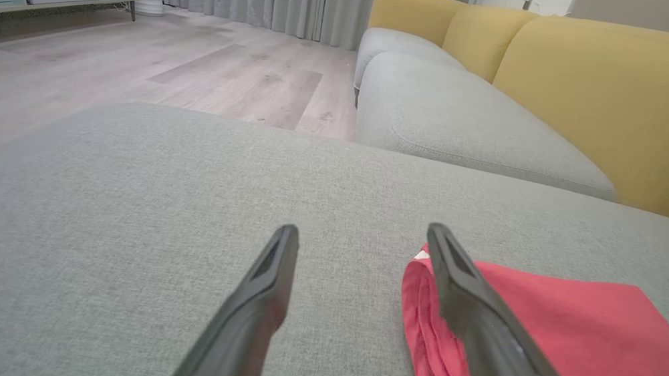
Estimate the camera's range to the point at (107,45). Report lengths in centimeters. The point at (107,45) is at a depth of 192.5 cm.
Depth reading at the point at (555,123), in centimeters? The camera is separated from the point at (555,123) by 100.4 cm.
What depth would a depth sensor at the camera report for the point at (51,334), in centimeters? The range from the camera to the point at (51,334) is 17.6 cm.
Tell me how far it is between the point at (84,360) and the point at (615,73). Report lengths in centimeters. Between the point at (84,360) and the point at (615,73), the distance is 116.1 cm.
The point at (615,73) — depth, in centimeters? The point at (615,73) lies at roughly 81.1 cm from the camera.
